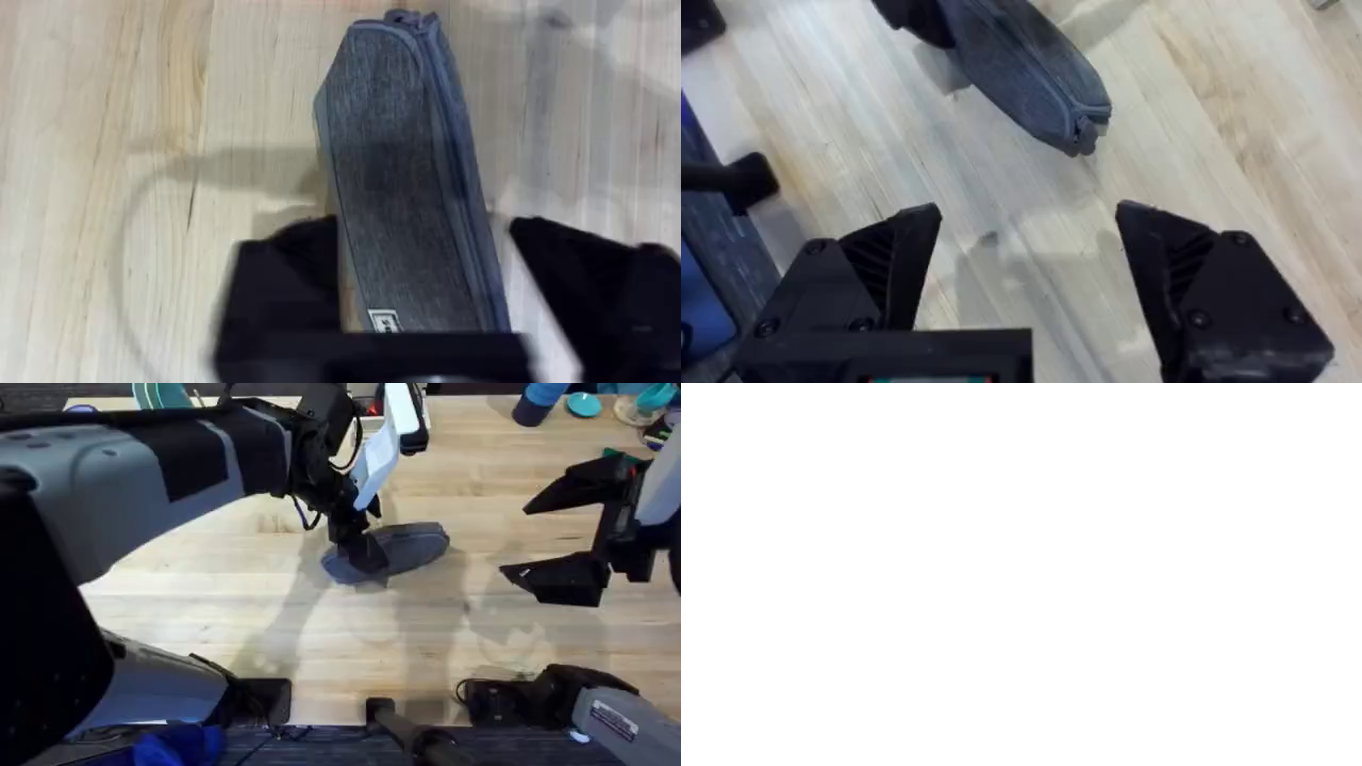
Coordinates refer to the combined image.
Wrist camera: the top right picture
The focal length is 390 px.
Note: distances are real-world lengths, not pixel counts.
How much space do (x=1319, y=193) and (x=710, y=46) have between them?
24.95 inches

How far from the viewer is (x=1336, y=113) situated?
1.288 ft

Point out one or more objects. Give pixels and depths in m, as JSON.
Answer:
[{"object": "bag", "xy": [1016, 64], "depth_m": 0.316}]

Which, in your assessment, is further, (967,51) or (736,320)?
(736,320)

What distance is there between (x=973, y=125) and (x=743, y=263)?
1.25m

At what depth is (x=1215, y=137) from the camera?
1.284 feet

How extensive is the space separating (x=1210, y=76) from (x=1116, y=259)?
0.688 feet

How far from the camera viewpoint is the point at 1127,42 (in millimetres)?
398

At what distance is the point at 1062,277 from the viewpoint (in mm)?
383

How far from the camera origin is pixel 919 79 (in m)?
0.40

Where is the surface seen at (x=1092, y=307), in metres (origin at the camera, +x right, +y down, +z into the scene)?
(0.066, 0.120, 0.381)

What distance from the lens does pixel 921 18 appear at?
29.4 cm

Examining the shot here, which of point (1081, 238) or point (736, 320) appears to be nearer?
point (1081, 238)

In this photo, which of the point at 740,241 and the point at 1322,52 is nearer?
the point at 1322,52

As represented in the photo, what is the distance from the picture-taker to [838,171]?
1.280 feet

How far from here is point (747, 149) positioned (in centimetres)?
39.2

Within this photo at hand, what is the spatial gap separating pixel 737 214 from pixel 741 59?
15.9cm

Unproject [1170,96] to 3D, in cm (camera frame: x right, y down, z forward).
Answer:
(14.7, -9.1, 39.4)
